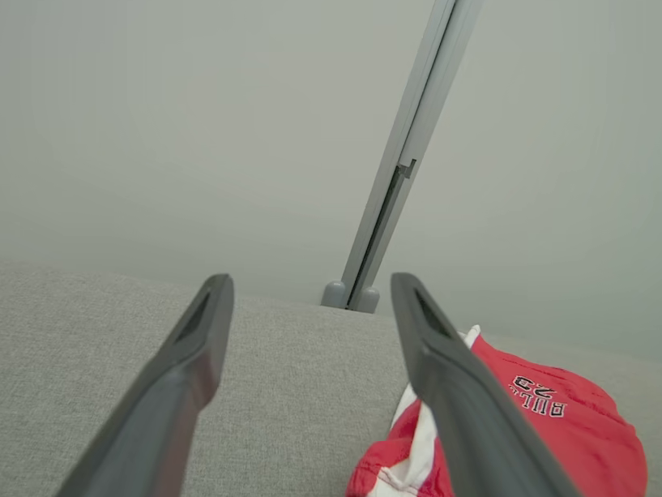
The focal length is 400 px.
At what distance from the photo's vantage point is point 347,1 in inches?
23.70

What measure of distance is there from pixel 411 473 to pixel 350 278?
0.605 meters

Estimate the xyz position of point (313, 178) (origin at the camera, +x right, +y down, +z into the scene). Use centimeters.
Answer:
(-3.2, -12.2, 70.6)

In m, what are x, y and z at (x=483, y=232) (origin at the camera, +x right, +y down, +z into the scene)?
(0.301, -0.031, 0.800)

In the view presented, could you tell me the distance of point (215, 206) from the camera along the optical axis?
698 mm

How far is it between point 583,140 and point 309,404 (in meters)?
0.740

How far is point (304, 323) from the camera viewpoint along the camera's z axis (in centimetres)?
40.5

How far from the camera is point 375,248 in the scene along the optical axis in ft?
2.575

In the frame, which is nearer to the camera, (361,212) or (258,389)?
(258,389)

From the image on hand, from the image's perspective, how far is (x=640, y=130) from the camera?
2.489 feet

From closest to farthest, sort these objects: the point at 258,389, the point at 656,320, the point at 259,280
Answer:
1. the point at 258,389
2. the point at 259,280
3. the point at 656,320

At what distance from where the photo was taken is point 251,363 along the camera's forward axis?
321 mm

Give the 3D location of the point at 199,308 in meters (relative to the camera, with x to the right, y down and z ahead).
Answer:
(-0.031, 0.014, 0.091)

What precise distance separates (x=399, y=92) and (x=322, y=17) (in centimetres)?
16.8

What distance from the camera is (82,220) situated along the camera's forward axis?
26.39 inches

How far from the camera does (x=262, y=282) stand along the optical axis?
77.4cm

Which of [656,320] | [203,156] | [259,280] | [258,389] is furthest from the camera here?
[656,320]

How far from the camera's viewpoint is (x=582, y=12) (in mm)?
654

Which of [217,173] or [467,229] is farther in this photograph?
[467,229]

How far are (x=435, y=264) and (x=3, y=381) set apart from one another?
0.715m

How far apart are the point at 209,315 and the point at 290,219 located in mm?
649

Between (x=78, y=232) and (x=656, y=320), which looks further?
(x=656, y=320)

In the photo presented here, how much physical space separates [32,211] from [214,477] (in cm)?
64.5
